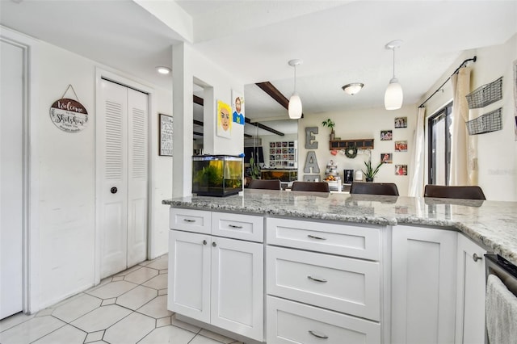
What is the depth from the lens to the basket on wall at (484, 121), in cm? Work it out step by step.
Edges: (467, 127), (502, 118)
Physical span across the view: about 30.6 cm
Apparent span = sqrt((502 - 467)^2 + (127 - 118)^2) = 36 px
Focal length: about 240 px
Distance = focal length * physical span / apparent span = 240 * 30.6 / 36 = 204.0 cm
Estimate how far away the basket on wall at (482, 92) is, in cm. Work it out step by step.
Edges: (467, 103), (502, 87)
Physical span across the view: about 32.5 cm
Apparent span = sqrt((502 - 467)^2 + (103 - 87)^2) = 38 px
Distance = focal length * physical span / apparent span = 240 * 32.5 / 38 = 205.3 cm
